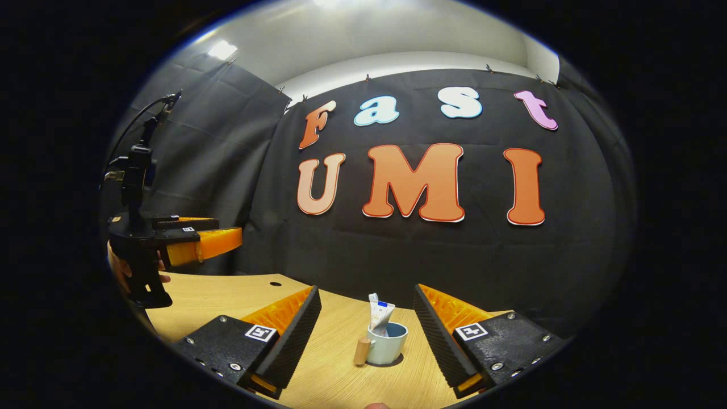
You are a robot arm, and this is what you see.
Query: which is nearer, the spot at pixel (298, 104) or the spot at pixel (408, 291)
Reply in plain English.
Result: It's the spot at pixel (408, 291).
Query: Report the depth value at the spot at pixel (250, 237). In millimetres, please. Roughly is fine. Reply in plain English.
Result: Estimated at 958 mm.
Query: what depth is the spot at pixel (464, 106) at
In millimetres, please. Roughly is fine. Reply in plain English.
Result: 562 mm or so.
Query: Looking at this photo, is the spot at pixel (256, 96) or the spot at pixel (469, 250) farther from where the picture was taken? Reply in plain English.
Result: It's the spot at pixel (256, 96).
